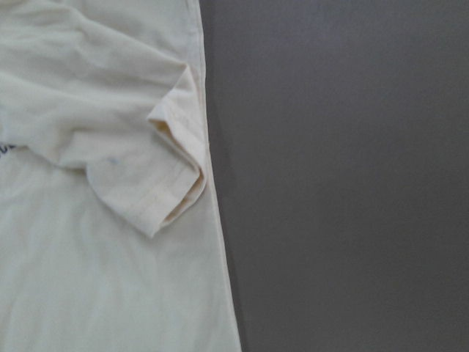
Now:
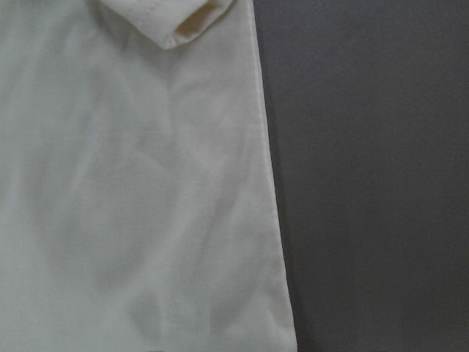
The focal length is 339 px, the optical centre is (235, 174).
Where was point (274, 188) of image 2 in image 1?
[237, 331]
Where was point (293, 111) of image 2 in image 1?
[249, 273]
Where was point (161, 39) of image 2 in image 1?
[148, 232]
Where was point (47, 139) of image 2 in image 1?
[69, 293]
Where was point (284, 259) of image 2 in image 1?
out of view
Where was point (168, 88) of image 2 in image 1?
[156, 256]
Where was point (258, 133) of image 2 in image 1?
[223, 290]
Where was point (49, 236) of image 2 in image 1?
out of view
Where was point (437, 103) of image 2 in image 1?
[358, 267]
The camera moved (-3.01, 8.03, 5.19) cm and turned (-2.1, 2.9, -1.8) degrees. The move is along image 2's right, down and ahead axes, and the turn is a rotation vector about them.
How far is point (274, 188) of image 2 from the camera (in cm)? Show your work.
Same point in image 1: (237, 331)
Lens distortion: small
Corrected for the turn = (237, 331) rotated by (2.1, -2.9, 1.8) degrees = (215, 316)
Shift in y = 316 − 188 = 128 px
Pixels from centre = 316 − 174 = 142 px
Depth = (focal length × move down − pixels from centre × move ahead) ÷ shift = (339 × 8.03 − 142 × 5.19) ÷ 128 = (2722.17 − 736.98) ÷ 128 = 1985.19 ÷ 128 = 15.5 cm
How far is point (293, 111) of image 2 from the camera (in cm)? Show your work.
Same point in image 1: (249, 273)
Lens distortion: small
Corrected for the turn = (249, 273) rotated by (2.1, -2.9, 1.8) degrees = (229, 260)
Shift in y = 260 − 111 = 149 px
Pixels from centre = 260 − 174 = 86 px
Depth = (focal length × move down − pixels from centre × move ahead) ÷ shift = (339 × 8.03 − 86 × 5.19) ÷ 149 = (2722.17 − 446.34) ÷ 149 = 2275.83 ÷ 149 = 15.3 cm
